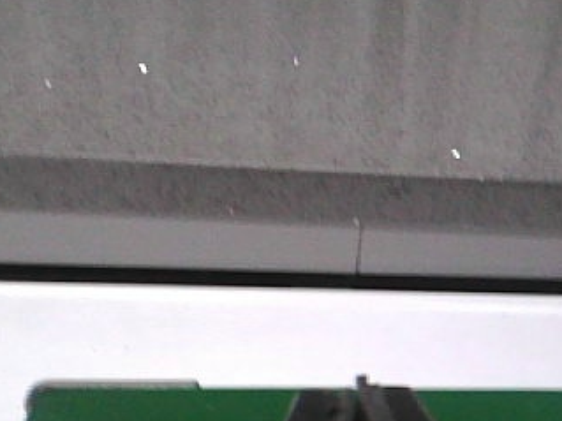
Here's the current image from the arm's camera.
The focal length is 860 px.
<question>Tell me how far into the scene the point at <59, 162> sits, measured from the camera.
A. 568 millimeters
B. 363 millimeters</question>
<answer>A</answer>
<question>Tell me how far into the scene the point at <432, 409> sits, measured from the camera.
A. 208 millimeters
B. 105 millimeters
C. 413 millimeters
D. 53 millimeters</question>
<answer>C</answer>
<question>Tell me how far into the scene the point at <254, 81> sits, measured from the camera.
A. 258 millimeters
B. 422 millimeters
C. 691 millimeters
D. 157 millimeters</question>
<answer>C</answer>
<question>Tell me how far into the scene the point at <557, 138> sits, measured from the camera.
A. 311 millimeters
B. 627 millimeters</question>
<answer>B</answer>
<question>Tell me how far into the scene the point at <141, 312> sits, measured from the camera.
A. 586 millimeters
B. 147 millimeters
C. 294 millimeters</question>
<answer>A</answer>
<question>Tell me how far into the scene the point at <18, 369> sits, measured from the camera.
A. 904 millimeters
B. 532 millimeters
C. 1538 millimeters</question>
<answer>B</answer>
